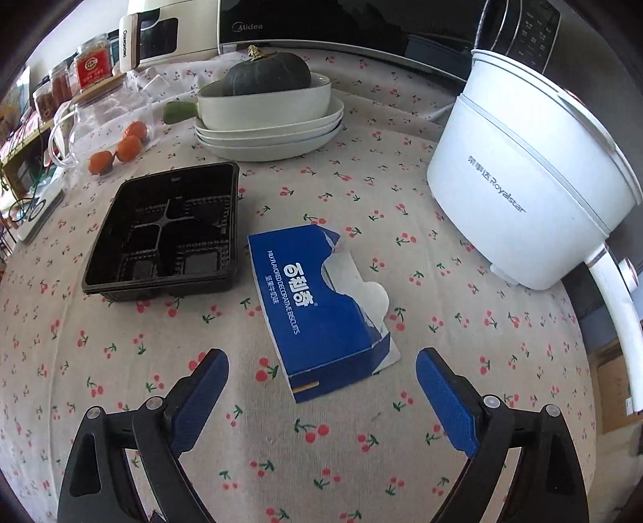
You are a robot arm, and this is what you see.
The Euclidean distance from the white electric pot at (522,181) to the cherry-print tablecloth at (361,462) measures 21.5 centimeters.
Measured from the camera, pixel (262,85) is 17.4 centimeters away.
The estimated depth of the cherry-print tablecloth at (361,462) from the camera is 10.6 centimeters.
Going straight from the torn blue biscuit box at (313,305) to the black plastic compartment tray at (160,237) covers 11.4 centimeters.
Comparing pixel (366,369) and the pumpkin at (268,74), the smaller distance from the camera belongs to pixel (366,369).
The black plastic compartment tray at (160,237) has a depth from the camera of 14.0 centimeters.
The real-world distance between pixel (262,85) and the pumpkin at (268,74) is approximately 1.4 centimeters.
